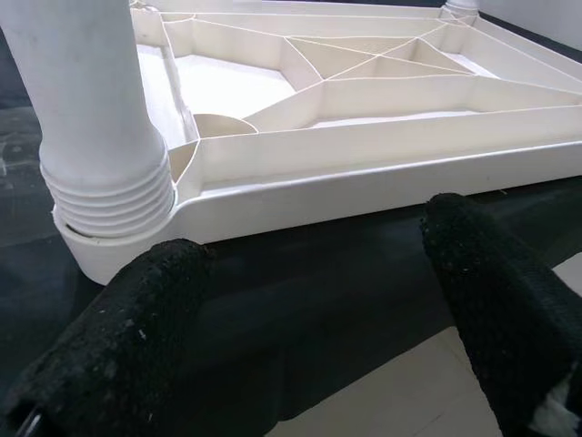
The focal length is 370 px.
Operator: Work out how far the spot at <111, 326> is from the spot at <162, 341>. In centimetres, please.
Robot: 1.2 cm
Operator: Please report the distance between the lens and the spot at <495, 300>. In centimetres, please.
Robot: 6.8 cm
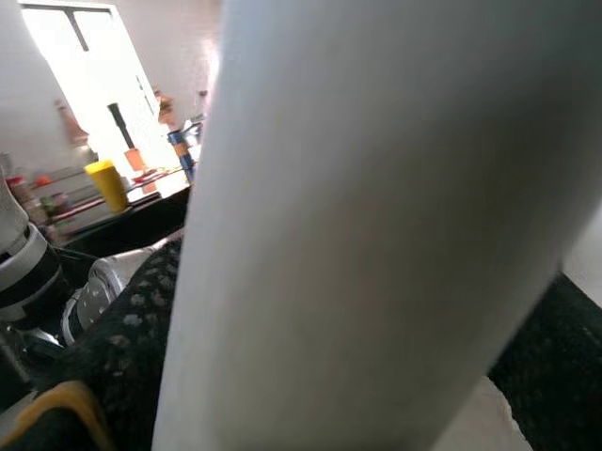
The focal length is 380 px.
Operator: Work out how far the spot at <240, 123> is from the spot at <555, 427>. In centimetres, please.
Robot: 6.8 cm
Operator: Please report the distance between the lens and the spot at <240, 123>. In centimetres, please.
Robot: 4.9 cm
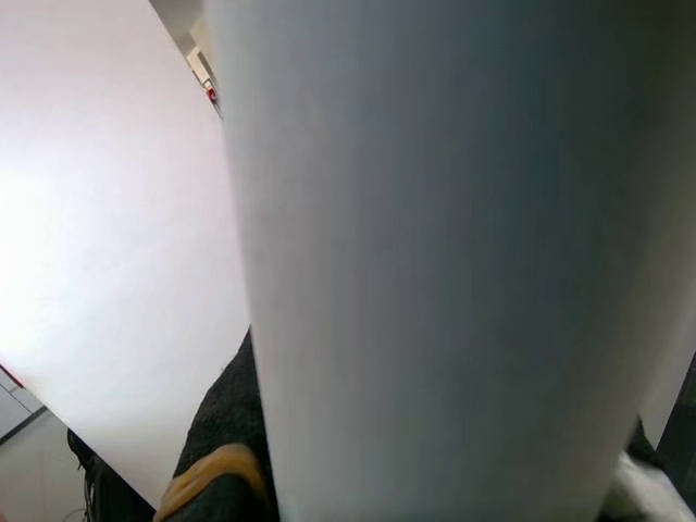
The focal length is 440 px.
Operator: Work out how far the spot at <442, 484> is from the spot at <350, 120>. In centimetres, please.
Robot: 5.1 cm
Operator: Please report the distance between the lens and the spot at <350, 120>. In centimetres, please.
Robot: 4.8 cm
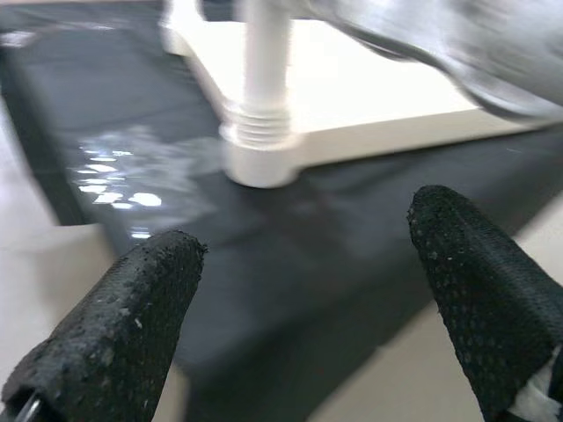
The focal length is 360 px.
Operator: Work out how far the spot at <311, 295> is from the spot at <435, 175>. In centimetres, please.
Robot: 17.6 cm
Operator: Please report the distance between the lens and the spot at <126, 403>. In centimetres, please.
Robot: 6.2 cm
